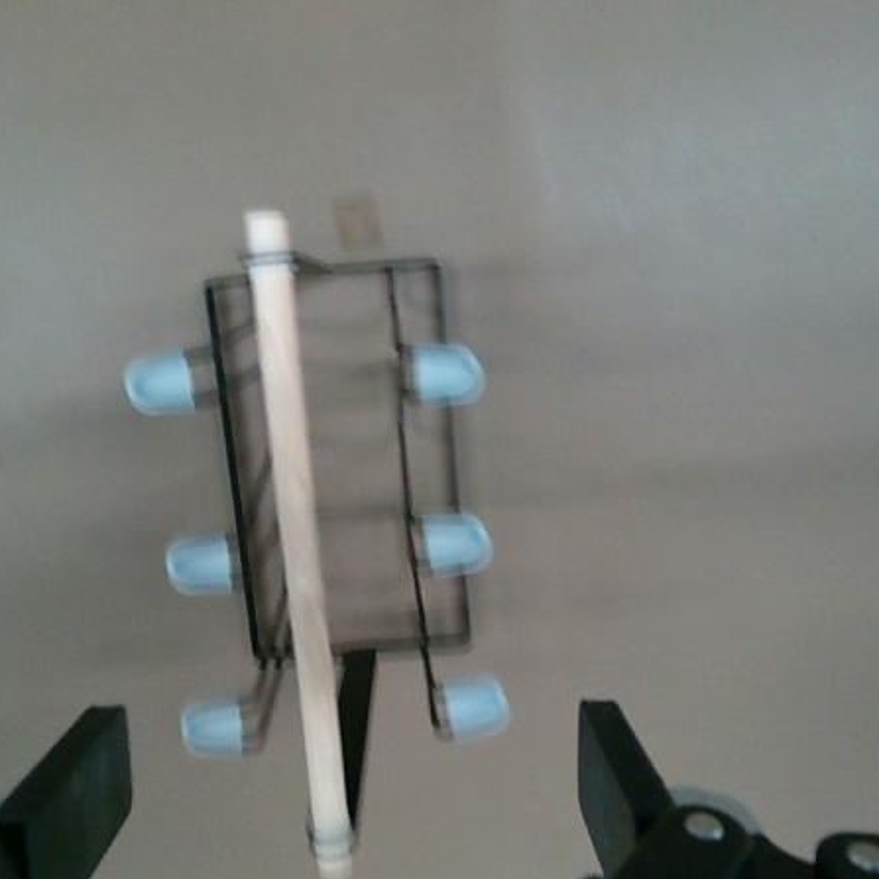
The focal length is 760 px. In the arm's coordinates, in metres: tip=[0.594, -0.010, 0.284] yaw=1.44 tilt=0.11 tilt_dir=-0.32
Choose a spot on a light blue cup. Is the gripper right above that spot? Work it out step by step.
Light blue cup: pixel (156, 380)
Going straight down, the gripper lands at: (397, 440)
Error right in the image ≈ -0.085 m
Error up in the image ≈ 0.057 m
Image right, in the arm's axes = (cos(yaw), sin(yaw)) = (cos(1.44), sin(1.44)) = (0.130, 0.991)
Image up, in the arm's axes = (-sin(yaw), cos(yaw)) = (-0.991, 0.130)
Move = error right * image right + error up * image up = -0.085 * (0.130, 0.991) + 0.057 * (-0.991, 0.130) = (-0.068, -0.077) m
New position = tip + move = (0.594, -0.010) + (-0.068, -0.077) = (0.526, -0.087) m
Distance to move = sqrt((-0.068)^2 + (-0.077)^2) = 0.103 m
Lined up (within 0.02 m)? 0.103 >= 0.02, so no
